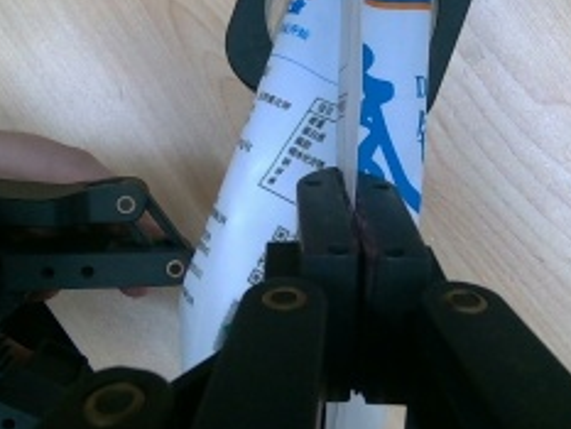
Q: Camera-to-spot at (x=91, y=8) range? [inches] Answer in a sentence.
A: Its depth is about 10.3 inches.
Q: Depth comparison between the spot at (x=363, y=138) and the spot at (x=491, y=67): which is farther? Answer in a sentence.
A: My answer is the spot at (x=491, y=67).
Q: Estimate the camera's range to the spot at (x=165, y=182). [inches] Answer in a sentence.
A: Its depth is about 10.4 inches.
